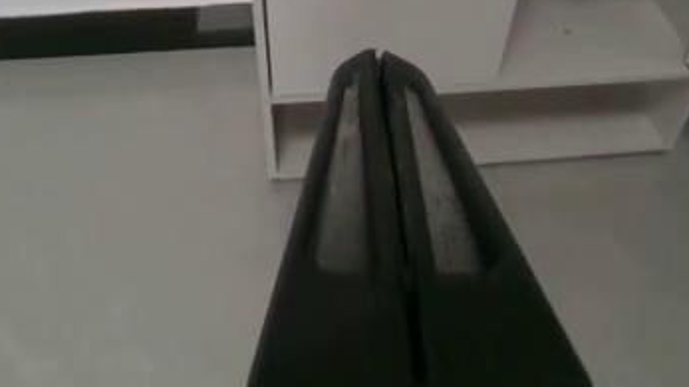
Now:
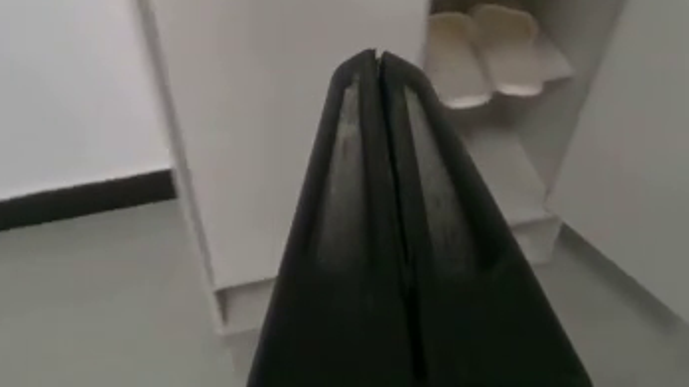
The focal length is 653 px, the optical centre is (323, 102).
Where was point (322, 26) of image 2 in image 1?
out of view
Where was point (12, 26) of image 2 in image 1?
out of view
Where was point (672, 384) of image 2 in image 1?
out of view
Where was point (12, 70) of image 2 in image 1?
out of view
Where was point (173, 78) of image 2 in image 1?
out of view
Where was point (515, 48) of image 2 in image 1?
out of view
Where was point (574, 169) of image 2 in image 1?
out of view
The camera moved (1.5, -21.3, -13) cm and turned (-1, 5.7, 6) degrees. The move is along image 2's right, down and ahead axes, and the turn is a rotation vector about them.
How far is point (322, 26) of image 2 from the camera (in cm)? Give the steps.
Same point in image 1: out of view, so can't triangulate
Estimated depth ≈ 49.6 cm
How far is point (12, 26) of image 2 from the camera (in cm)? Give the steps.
Same point in image 1: out of view, so can't triangulate
Estimated depth ≈ 70.9 cm
